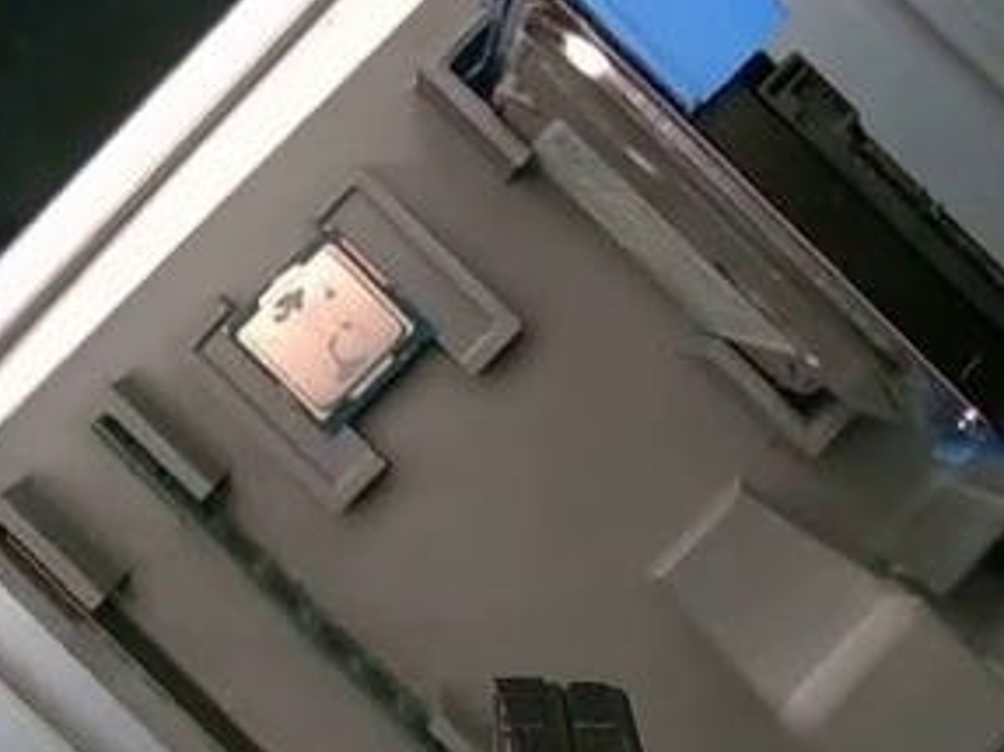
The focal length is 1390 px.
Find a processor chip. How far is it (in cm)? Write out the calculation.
Pixel: (327, 334)
Edges: (276, 279), (380, 383)
Apparent size = √((380 − 276)² + (383 − 279)²) = 147 px
Physical size ≈ 3.5 cm
Distance = focal length × physical size ÷ apparent size = 1390 × 3.5 ÷ 147 = 33.1 cm
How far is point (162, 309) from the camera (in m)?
0.345
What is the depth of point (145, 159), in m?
0.356
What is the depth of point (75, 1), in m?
1.178
